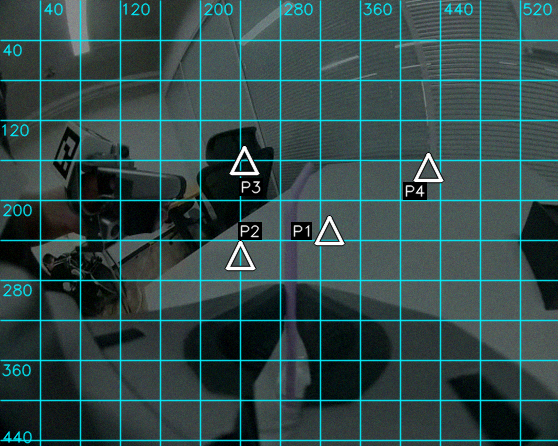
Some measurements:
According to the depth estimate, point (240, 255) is 368mm from the camera.
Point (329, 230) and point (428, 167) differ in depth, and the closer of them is point (329, 230).
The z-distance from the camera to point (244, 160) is 810mm.
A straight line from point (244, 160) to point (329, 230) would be 652mm long.
